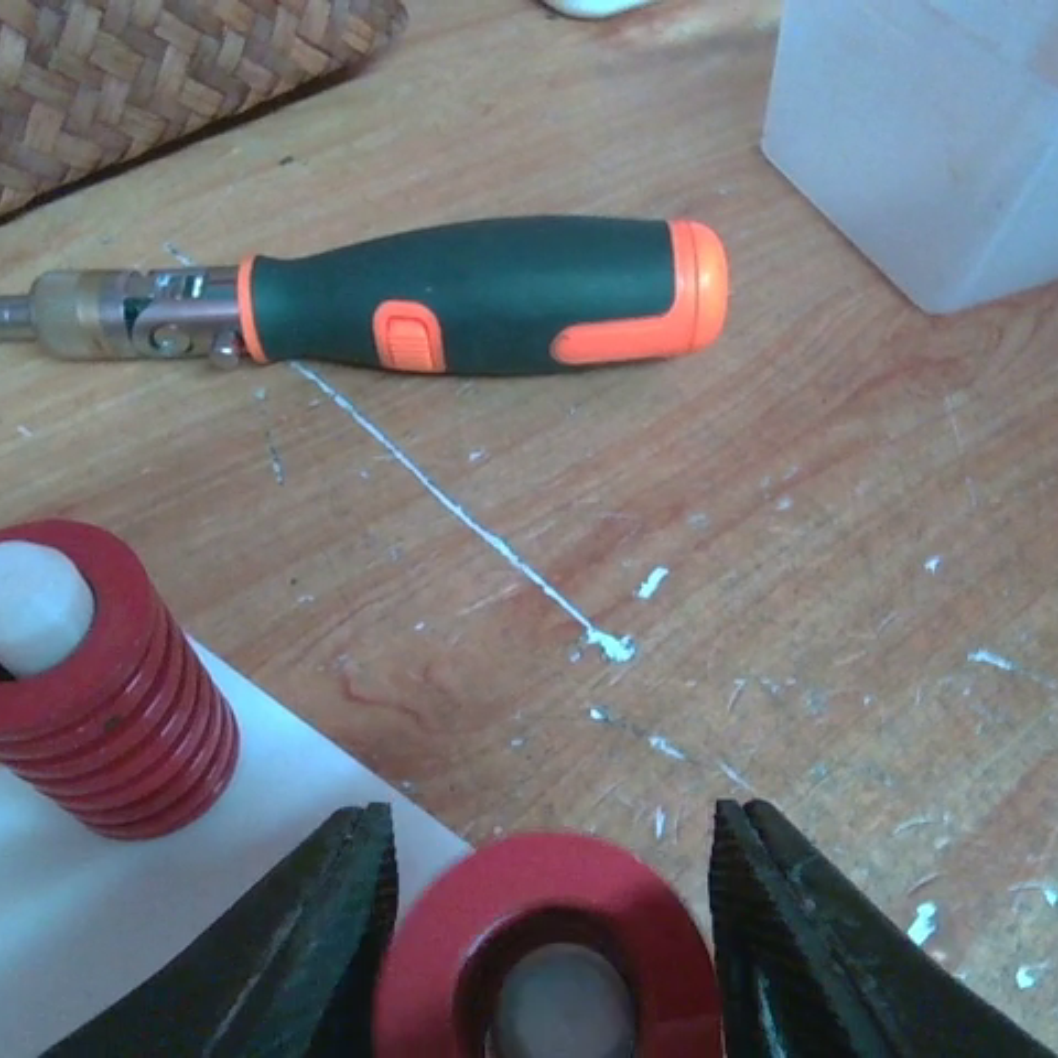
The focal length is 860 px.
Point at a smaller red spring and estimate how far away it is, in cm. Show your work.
Location: (124, 732)
Opposite edges: (14, 772), (148, 581)
Span in the image = sqrt((148 - 14)^2 + (772 - 581)^2) = 233 px
True span: about 3.0 cm
Distance from the camera = focal length * true span / span in the image = 860 * 3.0 / 233 = 11.1 cm
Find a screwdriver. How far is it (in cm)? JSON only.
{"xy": [501, 296], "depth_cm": 20.1}
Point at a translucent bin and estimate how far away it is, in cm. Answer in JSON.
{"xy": [1001, 148], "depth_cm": 20.8}
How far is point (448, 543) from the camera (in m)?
0.197
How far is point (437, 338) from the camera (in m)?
0.205
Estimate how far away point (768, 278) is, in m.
0.258
